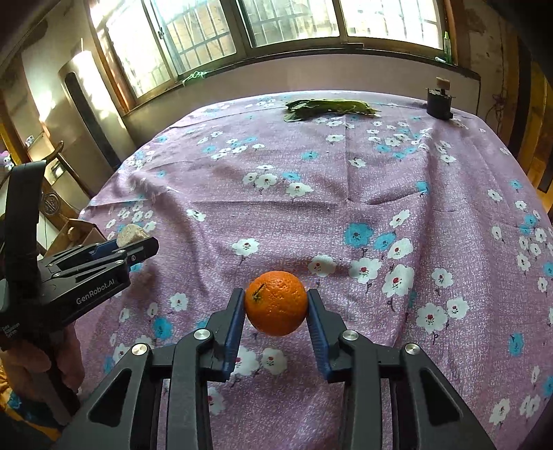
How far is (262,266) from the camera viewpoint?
17.0 centimetres

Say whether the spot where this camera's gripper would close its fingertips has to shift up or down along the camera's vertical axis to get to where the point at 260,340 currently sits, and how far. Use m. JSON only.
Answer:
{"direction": "down", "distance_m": 0.034}

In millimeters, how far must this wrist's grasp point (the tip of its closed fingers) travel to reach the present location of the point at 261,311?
26

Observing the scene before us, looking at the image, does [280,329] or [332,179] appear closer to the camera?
[280,329]

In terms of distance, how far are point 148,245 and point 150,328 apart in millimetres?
78

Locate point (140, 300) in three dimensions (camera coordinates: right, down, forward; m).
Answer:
(-0.137, 0.063, 0.180)

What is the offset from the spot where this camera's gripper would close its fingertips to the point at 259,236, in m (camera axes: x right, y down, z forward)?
(-0.014, -0.038, 0.066)

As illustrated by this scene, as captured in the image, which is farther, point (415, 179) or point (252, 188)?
point (252, 188)

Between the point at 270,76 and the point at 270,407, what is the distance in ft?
4.416

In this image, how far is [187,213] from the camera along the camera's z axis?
0.222 m

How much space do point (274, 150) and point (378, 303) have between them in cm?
24.8

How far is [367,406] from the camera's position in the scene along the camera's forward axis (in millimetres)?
42

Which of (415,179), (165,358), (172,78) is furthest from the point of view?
(172,78)

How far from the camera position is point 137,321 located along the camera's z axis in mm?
166

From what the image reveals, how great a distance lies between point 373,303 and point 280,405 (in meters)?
0.091

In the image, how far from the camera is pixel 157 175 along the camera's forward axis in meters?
0.349

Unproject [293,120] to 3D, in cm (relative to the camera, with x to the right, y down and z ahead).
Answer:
(3.8, -22.3, 35.6)

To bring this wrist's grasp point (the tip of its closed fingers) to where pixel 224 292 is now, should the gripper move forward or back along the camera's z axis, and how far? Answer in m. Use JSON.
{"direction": "forward", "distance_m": 0.036}

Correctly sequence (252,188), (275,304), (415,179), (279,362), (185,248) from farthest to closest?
1. (252,188)
2. (185,248)
3. (415,179)
4. (279,362)
5. (275,304)

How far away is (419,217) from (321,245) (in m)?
0.085

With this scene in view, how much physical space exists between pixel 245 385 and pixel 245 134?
384 millimetres

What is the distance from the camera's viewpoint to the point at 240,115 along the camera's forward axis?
45.8 cm

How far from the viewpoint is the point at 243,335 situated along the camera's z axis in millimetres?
141

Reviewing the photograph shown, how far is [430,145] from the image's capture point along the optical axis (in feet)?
0.709

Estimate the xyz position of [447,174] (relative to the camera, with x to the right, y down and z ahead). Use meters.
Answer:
(0.218, -0.081, 0.191)

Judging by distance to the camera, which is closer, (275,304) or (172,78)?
(275,304)

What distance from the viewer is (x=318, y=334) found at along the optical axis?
0.083 metres
